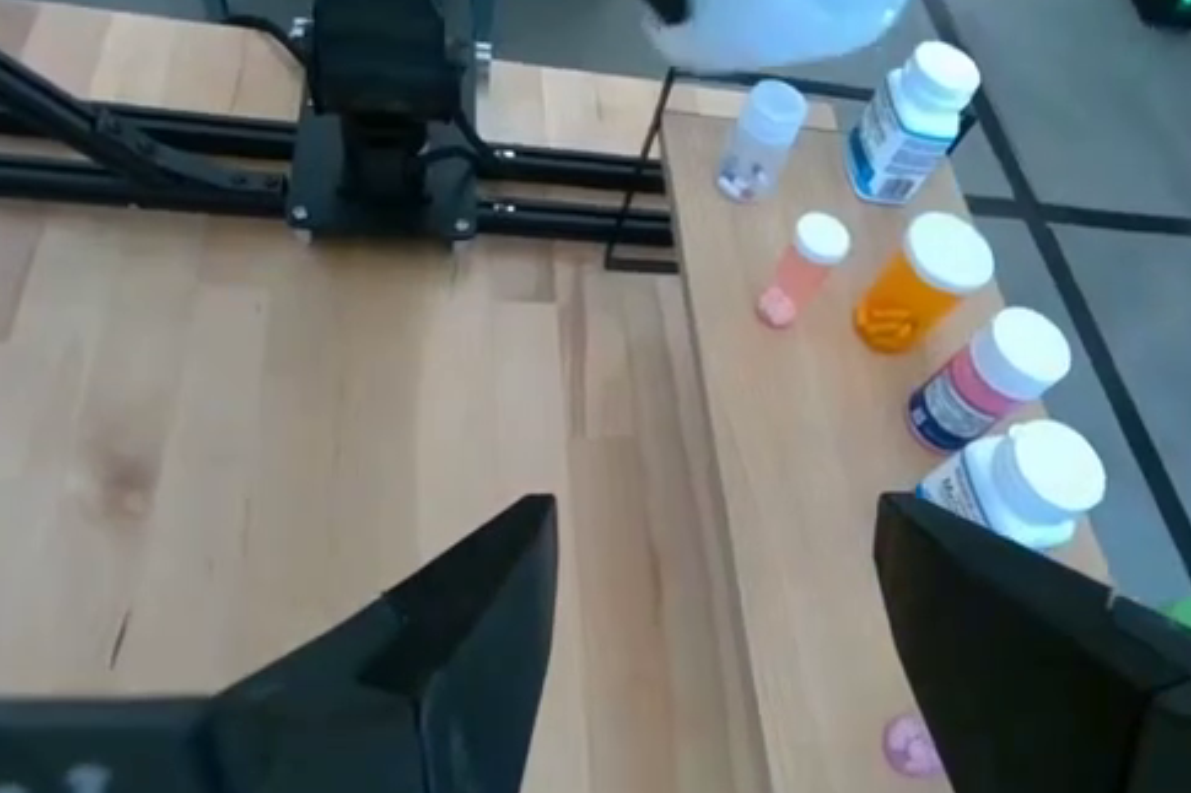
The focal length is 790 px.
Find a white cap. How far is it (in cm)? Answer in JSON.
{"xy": [944, 241], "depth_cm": 37.8}
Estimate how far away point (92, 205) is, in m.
0.524
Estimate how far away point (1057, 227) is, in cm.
200.8
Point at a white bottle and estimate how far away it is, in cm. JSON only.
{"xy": [1020, 482], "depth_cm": 30.2}
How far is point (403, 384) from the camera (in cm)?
51.2
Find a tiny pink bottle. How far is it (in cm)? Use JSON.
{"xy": [818, 249], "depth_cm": 36.6}
